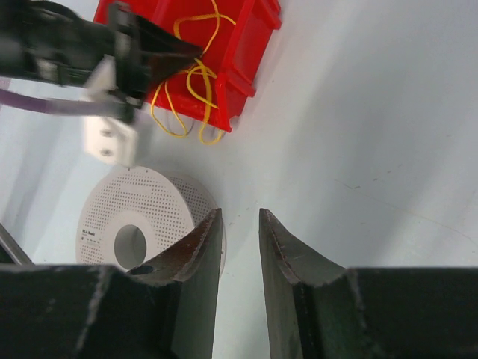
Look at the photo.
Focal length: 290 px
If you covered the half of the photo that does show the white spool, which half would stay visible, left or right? right
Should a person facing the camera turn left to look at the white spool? no
